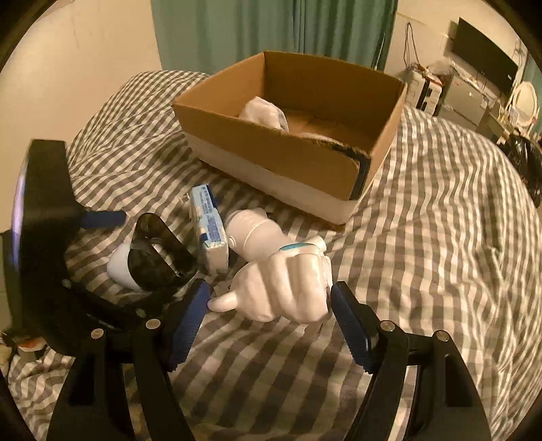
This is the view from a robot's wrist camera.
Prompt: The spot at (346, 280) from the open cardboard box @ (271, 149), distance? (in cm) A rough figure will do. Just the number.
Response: 12

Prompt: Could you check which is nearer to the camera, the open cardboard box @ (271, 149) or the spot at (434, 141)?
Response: open cardboard box @ (271, 149)

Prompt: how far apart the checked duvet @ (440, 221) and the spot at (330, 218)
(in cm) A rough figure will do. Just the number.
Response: 13

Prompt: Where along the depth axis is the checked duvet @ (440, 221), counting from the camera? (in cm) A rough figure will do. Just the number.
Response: 17

